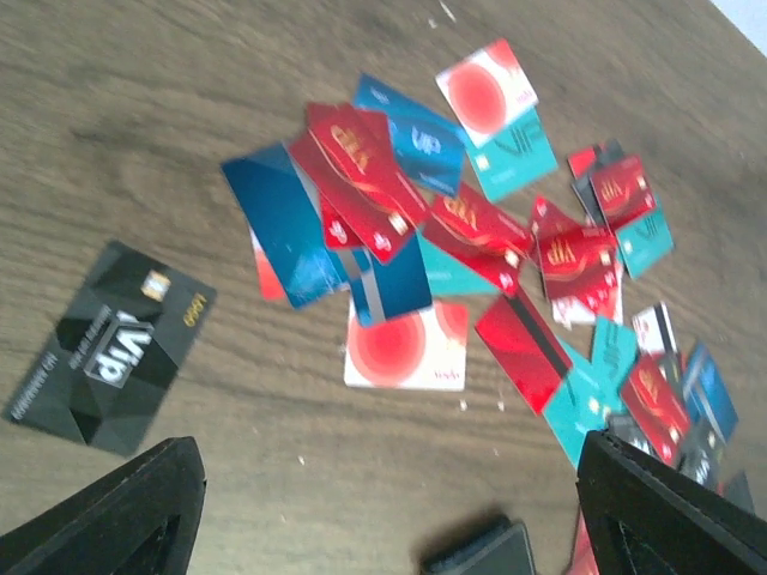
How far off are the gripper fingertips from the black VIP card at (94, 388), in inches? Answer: 6.7 inches
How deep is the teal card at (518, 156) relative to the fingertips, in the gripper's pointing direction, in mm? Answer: 291 millimetres
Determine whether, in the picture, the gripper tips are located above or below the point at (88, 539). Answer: above
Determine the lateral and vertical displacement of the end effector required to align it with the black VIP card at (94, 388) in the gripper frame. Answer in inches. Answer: 5.1 inches to the left / 2.1 inches down
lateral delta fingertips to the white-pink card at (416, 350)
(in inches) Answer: 0.7 inches to the right
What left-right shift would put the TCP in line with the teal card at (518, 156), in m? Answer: 0.097 metres to the right
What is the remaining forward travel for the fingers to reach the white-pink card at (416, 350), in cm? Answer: 17.6 centimetres
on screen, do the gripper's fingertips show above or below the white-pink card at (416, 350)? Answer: below
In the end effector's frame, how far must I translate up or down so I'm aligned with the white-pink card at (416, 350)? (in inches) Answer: 3.3 inches down
